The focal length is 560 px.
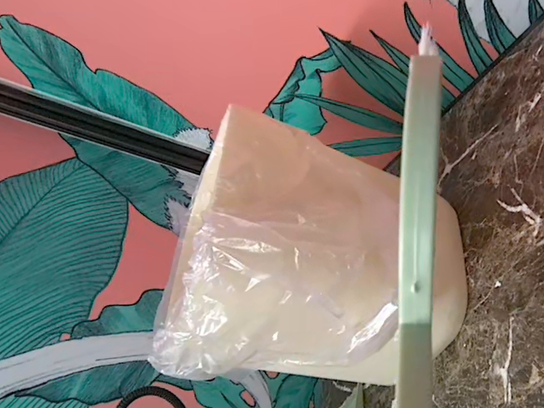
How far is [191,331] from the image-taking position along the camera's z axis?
0.480 m

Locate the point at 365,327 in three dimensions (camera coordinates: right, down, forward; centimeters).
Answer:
(8.4, 10.2, 48.1)

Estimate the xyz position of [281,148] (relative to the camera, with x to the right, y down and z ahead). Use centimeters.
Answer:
(1.4, -4.6, 54.1)

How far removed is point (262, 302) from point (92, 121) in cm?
62.5

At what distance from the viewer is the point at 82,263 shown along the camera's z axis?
937mm

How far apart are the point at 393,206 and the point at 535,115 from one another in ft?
0.538

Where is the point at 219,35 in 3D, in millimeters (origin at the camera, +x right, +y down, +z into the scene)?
(-57, -200, 772)

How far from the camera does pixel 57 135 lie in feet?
3.279

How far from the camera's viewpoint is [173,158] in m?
1.020

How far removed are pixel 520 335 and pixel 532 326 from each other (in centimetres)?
1.7

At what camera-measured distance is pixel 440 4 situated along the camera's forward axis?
0.623 m

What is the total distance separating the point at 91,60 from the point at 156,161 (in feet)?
0.625

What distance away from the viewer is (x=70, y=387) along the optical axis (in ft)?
2.850

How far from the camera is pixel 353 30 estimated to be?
69.5 centimetres

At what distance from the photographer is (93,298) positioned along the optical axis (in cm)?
92.3

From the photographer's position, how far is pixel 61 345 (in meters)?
0.885

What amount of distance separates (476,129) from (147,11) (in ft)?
1.425

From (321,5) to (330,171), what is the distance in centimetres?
23.5
